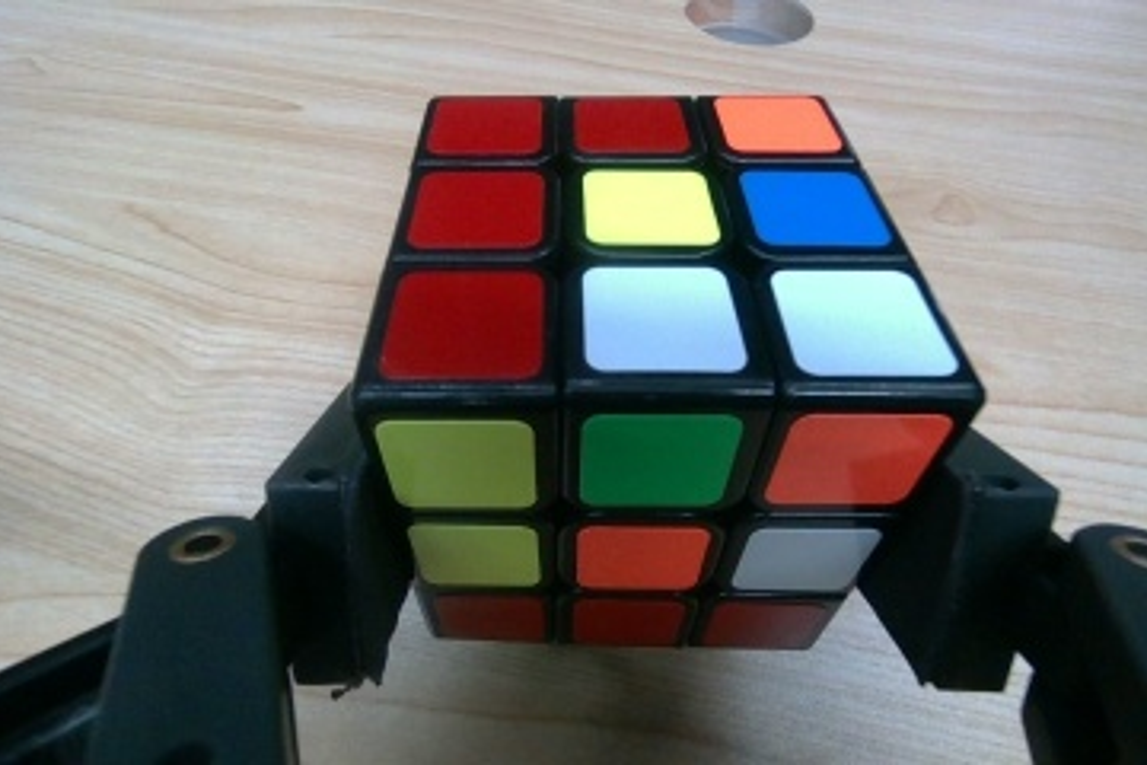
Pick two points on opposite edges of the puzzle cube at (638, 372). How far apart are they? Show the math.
Actual span ≈ 5.2 cm
Endpoints: (358, 372), (973, 372)
Apparent span = 973 - 358 = 615 px
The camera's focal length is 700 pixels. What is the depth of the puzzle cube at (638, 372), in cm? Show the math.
Depth = focal length × actual span / apparent span = 700 × 5.2 / 615 = 5.9 cm
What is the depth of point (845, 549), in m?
0.076
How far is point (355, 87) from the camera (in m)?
0.230
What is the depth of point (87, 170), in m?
0.200
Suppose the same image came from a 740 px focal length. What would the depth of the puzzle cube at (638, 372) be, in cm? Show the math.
Depth = focal length × actual span / apparent span = 740 × 5.2 / 615 = 6.3 cm
